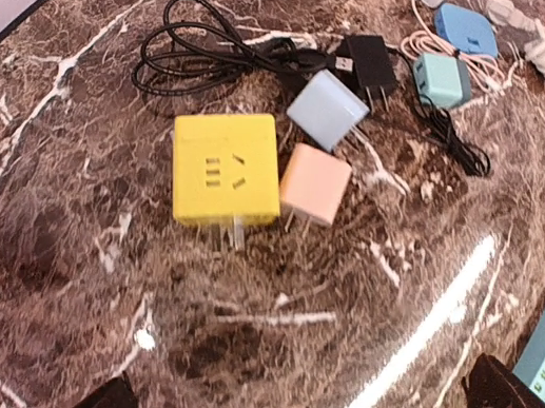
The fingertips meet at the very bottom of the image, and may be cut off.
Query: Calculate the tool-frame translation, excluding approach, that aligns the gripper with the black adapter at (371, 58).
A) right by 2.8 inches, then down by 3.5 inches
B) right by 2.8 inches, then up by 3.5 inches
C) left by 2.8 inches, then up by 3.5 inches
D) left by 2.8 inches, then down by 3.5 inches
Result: B)
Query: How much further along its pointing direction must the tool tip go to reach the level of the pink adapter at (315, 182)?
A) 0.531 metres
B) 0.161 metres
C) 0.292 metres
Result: B)
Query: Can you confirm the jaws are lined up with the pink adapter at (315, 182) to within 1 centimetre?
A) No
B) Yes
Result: A)
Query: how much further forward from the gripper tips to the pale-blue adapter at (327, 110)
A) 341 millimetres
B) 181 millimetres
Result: B)
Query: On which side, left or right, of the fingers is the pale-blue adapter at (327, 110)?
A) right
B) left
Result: A)
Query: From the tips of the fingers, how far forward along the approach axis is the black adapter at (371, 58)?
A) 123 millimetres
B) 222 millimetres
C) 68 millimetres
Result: B)
